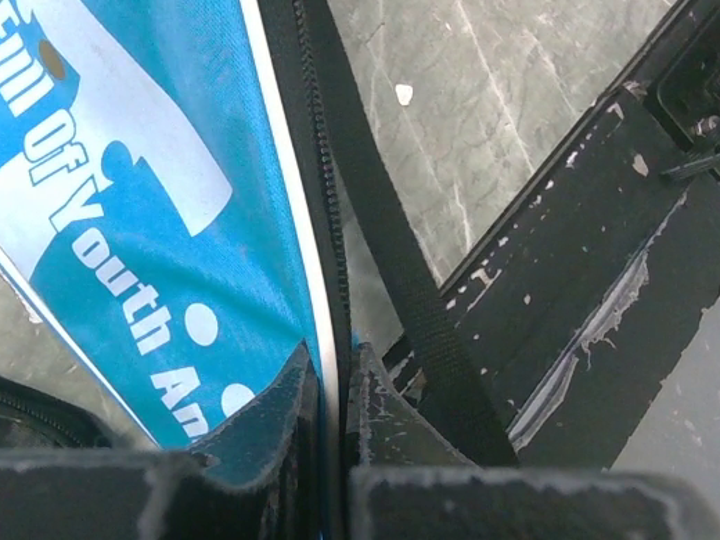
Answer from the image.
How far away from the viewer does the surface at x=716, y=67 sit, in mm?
~325 mm.
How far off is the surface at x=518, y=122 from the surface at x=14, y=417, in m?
~0.248 m.
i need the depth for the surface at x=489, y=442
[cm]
~26.7 cm.
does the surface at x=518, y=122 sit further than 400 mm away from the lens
No.
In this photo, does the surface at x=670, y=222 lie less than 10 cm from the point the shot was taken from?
No.
